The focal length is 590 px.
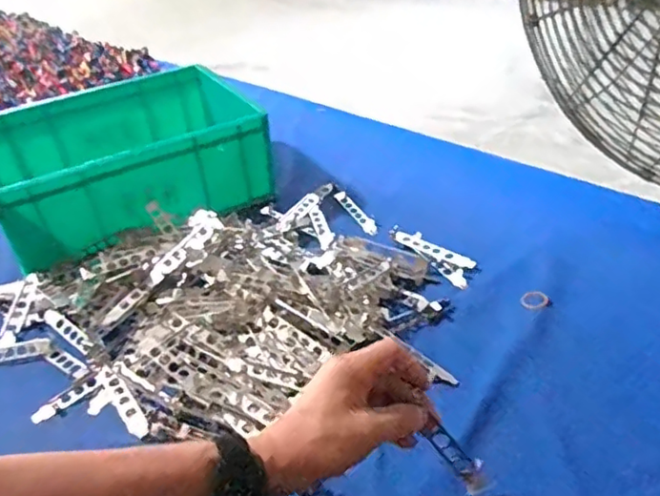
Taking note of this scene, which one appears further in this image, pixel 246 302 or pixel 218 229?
pixel 218 229

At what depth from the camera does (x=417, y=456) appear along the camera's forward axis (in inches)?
21.54

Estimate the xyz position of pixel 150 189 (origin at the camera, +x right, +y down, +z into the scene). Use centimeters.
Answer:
(-26.6, -8.5, 88.2)

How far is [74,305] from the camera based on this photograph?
735 millimetres

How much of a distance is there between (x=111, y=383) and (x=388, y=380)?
346 millimetres

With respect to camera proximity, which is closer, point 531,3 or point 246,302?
point 246,302

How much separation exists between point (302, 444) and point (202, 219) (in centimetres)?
46.5

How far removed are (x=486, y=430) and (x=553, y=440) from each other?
0.061 m

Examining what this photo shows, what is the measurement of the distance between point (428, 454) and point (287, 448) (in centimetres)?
20.3

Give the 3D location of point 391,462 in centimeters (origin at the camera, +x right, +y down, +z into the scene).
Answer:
(5.7, 19.9, 54.2)

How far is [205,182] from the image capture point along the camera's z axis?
3.016 ft

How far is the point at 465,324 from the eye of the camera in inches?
27.09

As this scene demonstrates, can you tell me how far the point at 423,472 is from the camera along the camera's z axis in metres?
0.536

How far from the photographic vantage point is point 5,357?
700 mm

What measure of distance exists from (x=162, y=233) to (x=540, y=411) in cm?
53.7

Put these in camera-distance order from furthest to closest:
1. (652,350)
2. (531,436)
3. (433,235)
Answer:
(433,235)
(652,350)
(531,436)

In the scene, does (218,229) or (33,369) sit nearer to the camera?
(33,369)

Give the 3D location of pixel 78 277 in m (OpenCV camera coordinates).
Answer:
(-0.331, 0.039, 0.778)

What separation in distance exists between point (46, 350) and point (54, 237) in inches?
8.14

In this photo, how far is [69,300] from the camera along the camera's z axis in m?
0.743

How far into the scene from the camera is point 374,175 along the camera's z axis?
3.421ft

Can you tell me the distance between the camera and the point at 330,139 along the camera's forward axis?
3.835 ft

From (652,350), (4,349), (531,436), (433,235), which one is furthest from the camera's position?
(433,235)
